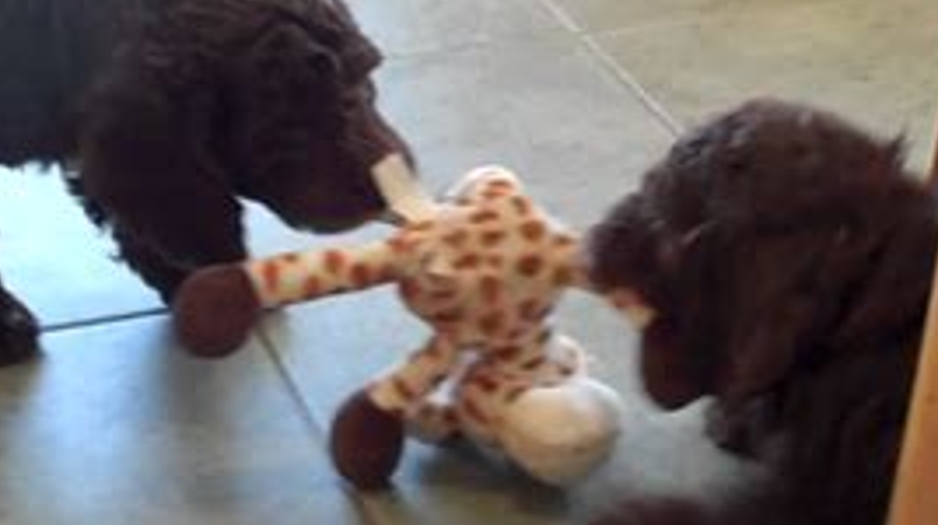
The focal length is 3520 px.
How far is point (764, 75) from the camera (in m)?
2.294
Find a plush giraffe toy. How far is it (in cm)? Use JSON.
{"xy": [467, 313], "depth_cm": 176.5}
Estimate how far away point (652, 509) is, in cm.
175.9
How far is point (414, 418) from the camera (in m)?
1.819
